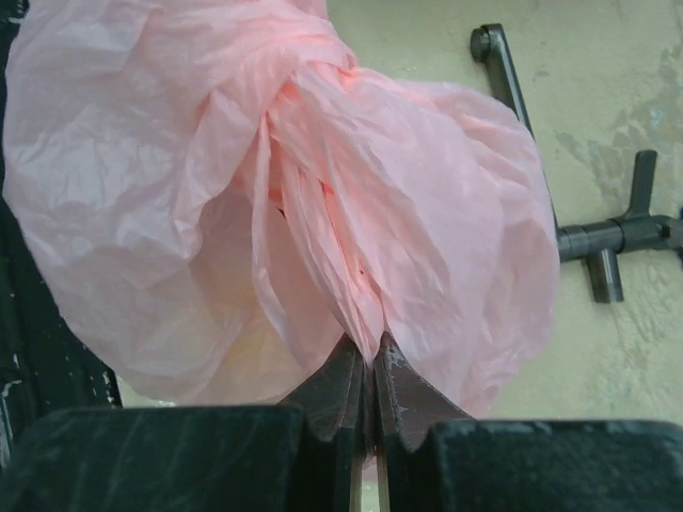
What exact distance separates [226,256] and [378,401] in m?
0.068

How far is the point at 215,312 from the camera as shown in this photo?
13.7 centimetres

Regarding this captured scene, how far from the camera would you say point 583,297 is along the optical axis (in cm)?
34.5

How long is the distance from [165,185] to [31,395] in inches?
9.64

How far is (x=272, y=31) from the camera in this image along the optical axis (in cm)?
12.9

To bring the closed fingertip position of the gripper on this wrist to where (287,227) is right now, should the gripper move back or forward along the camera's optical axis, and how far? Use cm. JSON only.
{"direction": "back", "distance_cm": 1.9}

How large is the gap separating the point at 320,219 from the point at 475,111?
0.058 m

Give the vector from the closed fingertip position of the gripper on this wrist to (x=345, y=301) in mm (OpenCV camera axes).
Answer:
(-8, -17, -30)

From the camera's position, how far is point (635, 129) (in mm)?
373

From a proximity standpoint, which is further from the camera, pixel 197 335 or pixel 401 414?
pixel 197 335

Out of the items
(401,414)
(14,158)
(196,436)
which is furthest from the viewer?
(14,158)

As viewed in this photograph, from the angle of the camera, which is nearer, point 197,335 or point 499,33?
point 197,335

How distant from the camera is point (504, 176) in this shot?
129mm

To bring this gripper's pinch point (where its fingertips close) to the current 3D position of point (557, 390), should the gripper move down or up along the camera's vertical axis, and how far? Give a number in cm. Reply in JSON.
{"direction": "down", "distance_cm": 7.2}

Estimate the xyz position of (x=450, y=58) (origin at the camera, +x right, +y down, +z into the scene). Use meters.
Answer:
(0.089, -0.160, 0.369)

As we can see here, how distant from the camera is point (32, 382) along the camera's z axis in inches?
11.81

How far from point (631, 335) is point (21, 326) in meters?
0.430

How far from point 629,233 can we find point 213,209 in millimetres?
320

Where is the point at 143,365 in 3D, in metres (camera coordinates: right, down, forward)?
(-0.057, 0.032, 0.138)

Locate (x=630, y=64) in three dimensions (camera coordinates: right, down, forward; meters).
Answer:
(0.251, -0.167, 0.384)

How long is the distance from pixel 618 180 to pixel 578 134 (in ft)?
0.164

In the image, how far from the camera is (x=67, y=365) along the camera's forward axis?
30.5 centimetres

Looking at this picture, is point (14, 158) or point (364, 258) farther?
point (14, 158)

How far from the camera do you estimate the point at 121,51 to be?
0.134 metres

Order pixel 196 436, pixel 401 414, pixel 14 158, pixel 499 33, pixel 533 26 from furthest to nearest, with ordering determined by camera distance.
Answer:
pixel 533 26 → pixel 499 33 → pixel 14 158 → pixel 401 414 → pixel 196 436

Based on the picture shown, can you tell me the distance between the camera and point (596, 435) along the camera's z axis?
31 mm

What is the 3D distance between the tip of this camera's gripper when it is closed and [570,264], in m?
0.264
